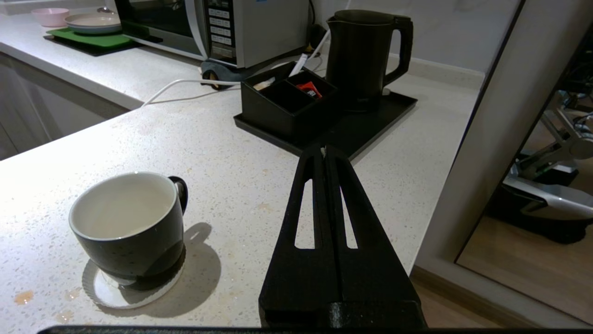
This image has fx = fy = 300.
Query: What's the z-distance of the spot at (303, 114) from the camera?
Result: Its depth is about 512 millimeters.
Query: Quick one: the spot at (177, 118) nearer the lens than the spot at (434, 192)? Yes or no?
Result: no
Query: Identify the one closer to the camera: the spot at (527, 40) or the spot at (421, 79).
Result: That would be the spot at (527, 40).
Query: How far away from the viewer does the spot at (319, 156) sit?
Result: Approximately 118 millimeters.
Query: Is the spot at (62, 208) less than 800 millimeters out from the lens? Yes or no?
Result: yes
